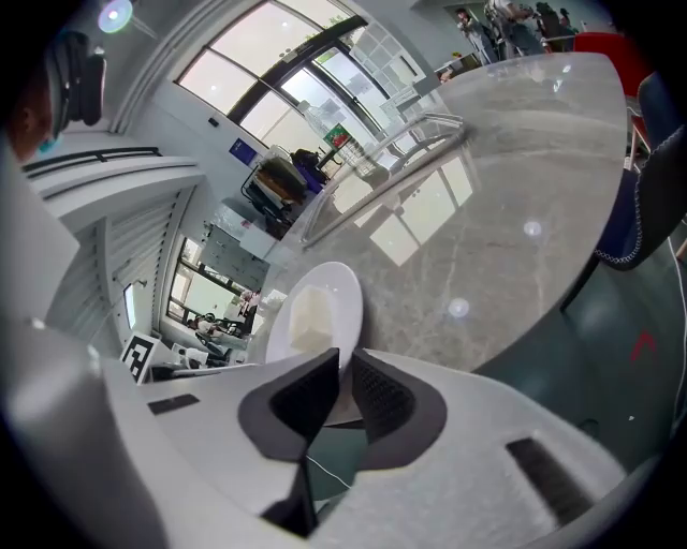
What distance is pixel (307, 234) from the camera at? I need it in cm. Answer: 36.7
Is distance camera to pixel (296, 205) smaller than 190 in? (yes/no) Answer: yes
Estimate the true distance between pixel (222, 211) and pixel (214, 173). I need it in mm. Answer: 841
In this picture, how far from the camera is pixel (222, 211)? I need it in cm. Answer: 224.2
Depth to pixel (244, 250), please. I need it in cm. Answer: 266.6
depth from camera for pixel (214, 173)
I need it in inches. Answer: 86.2
